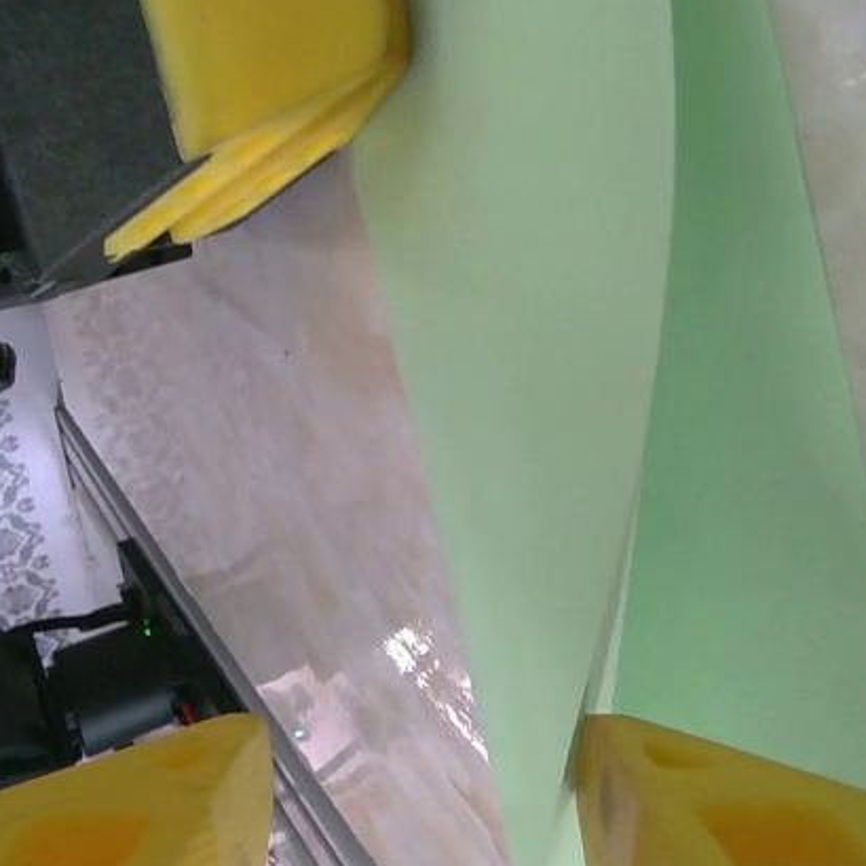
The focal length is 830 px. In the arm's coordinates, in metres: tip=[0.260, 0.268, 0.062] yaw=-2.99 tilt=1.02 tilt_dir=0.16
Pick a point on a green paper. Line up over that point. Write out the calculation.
Green paper: pixel (761, 632)
Going straight down, the gripper lands at: (731, 608)
Gap right in the picture: about 0.005 m
Gap up in the picture: about -0.001 m
Picture right, in the arm's axes = (cos(yaw), sin(yaw)) = (cos(-2.99), sin(-2.99)) = (-0.989, -0.151)
Picture up, in the arm's axes = (-sin(yaw), cos(yaw)) = (0.151, -0.989)
Move = gap right * picture right + gap up * picture up = 0.005 * (-0.989, -0.151) + (-0.001) * (0.151, -0.989) = (-0.005, 0.000) m
New position = tip + move = (0.260, 0.268) + (-0.005, 0.000) = (0.255, 0.268) m
Distance to move = sqrt((-0.005)^2 + 0.000^2) = 0.005 m
Lined up already (within 0.02 m)? 0.005 < 0.02, so yes
